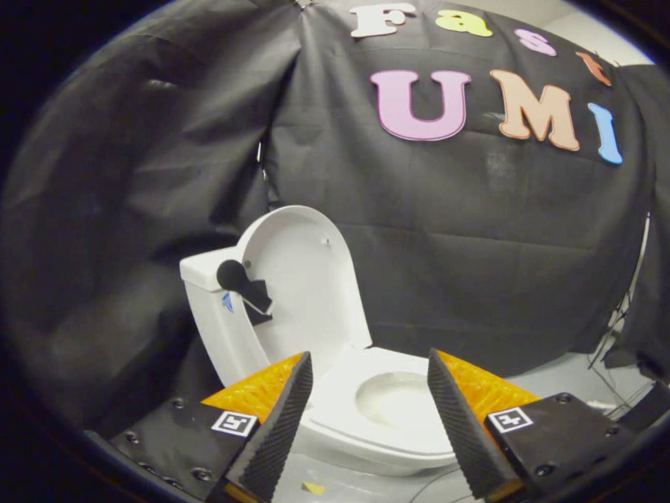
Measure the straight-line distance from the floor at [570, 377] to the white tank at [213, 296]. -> That's roughly 132.0 centimeters.
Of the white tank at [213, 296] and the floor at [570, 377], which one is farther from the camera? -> The floor is deeper.
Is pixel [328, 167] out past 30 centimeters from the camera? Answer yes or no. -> Yes.
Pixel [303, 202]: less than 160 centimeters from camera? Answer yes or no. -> Yes.
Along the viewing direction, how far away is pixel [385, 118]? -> About 66.0 centimeters from the camera.
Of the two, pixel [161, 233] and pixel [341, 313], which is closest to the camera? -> Pixel [161, 233], it seems.
